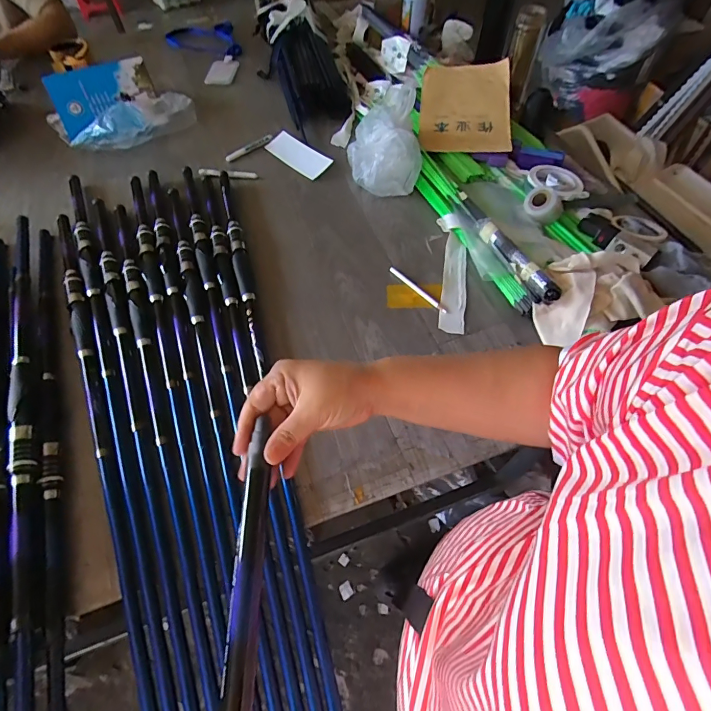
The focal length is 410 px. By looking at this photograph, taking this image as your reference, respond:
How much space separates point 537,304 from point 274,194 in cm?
54.6

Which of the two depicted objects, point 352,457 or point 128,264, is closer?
point 352,457

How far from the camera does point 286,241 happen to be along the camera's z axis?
742 mm

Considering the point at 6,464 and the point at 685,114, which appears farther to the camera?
the point at 685,114

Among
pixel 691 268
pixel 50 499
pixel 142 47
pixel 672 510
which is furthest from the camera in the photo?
pixel 142 47

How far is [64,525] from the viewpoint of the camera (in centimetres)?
48.4

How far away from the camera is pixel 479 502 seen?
119.2 cm

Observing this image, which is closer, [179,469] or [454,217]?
[179,469]

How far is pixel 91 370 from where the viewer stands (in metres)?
0.590

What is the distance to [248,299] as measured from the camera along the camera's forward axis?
65.1 cm

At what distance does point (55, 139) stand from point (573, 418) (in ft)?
3.815

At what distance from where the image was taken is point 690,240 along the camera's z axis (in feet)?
3.549

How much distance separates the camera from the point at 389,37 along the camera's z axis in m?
1.012

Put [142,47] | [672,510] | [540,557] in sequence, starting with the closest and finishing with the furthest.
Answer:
[672,510]
[540,557]
[142,47]

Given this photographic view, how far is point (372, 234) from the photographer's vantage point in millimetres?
755

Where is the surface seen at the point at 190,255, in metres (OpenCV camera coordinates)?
(-0.284, -0.172, 0.700)

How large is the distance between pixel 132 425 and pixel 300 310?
29.0 centimetres

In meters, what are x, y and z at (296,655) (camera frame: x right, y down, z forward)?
(-0.062, 0.317, 0.430)

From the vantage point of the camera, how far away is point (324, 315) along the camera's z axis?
65.3 centimetres

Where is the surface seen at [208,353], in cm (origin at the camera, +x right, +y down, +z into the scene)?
(-21.7, -0.3, 60.3)

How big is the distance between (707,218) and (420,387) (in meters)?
1.251

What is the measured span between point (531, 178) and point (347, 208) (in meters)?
0.362

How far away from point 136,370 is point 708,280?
0.900 meters
